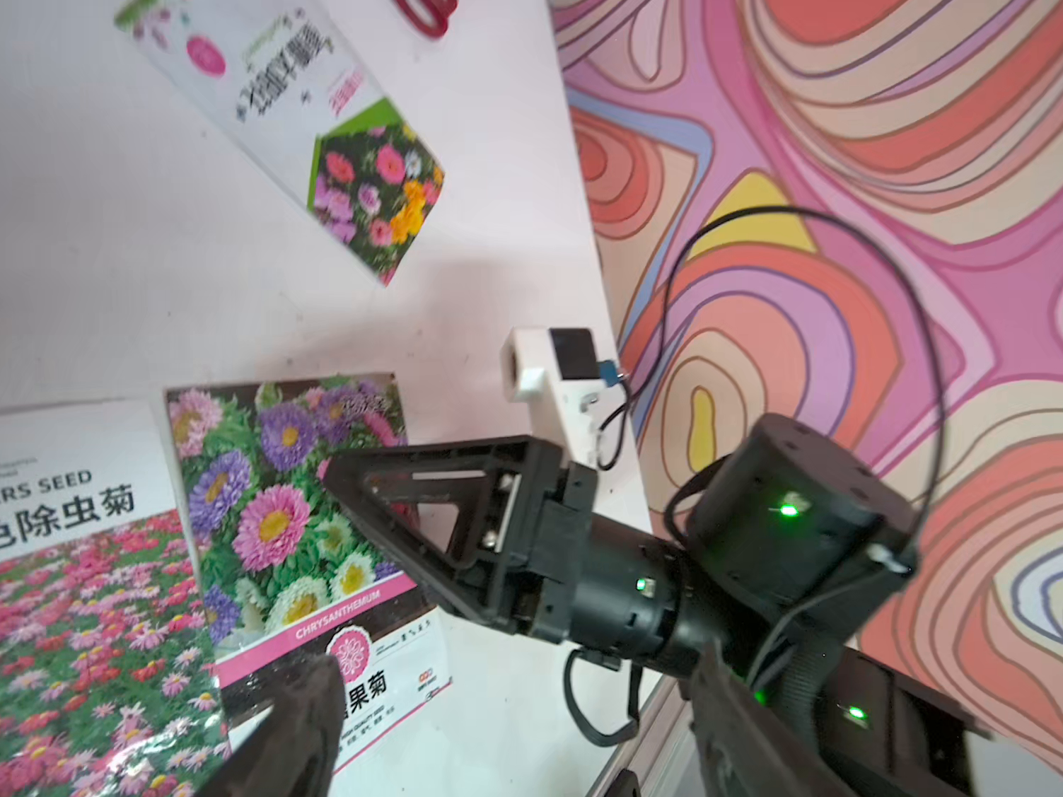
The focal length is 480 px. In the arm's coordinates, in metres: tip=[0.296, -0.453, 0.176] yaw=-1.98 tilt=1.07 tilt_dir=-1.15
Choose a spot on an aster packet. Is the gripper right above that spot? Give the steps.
Aster packet: pixel (286, 510)
Going straight down, the gripper lands at: (209, 606)
Offset right in the picture: about 0.027 m
Offset up in the picture: about 0.037 m
Picture right, in the arm's axes = (cos(yaw), sin(yaw)) = (cos(-1.98), sin(-1.98)) = (-0.398, -0.917)
Picture up, in the arm's axes = (-sin(yaw), cos(yaw)) = (0.917, -0.398)
Move = offset right * picture right + offset up * picture up = 0.027 * (-0.398, -0.917) + 0.037 * (0.917, -0.398) = (0.023, -0.039) m
Target = tip + move = (0.296, -0.453) + (0.023, -0.039) = (0.319, -0.492) m
Distance to move = sqrt(0.023^2 + (-0.039)^2) = 0.045 m
Lined up (within 0.02 m)? 0.045 >= 0.02, so no
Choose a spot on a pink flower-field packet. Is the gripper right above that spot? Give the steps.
Pink flower-field packet: pixel (15, 641)
Going straight down, the gripper lands at: (209, 606)
Offset right in the picture: about -0.056 m
Offset up in the picture: about -0.005 m
Picture right, in the arm's axes = (cos(yaw), sin(yaw)) = (cos(-1.98), sin(-1.98)) = (-0.398, -0.917)
Picture up, in the arm's axes = (-sin(yaw), cos(yaw)) = (0.917, -0.398)
Move = offset right * picture right + offset up * picture up = -0.056 * (-0.398, -0.917) + (-0.005) * (0.917, -0.398) = (0.018, 0.053) m
Target = tip + move = (0.296, -0.453) + (0.018, 0.053) = (0.314, -0.400) m
Distance to move = sqrt(0.018^2 + 0.053^2) = 0.056 m
Lined up (within 0.02 m)? 0.056 >= 0.02, so no
